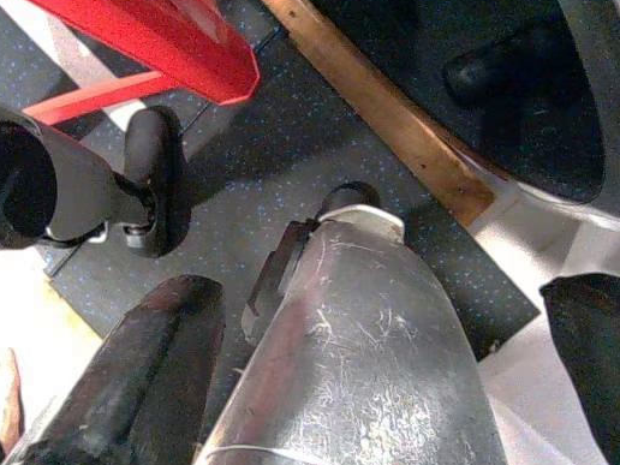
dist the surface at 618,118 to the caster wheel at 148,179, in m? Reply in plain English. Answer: Straight-line distance, the surface at 618,118 to the caster wheel at 148,179: 0.542 m.
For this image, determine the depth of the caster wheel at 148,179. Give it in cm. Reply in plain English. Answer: From the viewpoint of this photo, the caster wheel at 148,179 is 60.8 cm away.
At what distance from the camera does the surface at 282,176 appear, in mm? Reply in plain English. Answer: Looking through the camera, the surface at 282,176 is about 629 mm away.
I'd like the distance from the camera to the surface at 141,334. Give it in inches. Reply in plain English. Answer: The z-distance from the camera to the surface at 141,334 is 2.7 in.
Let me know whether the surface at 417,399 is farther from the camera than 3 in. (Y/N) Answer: Y
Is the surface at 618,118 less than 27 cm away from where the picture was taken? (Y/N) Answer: Y
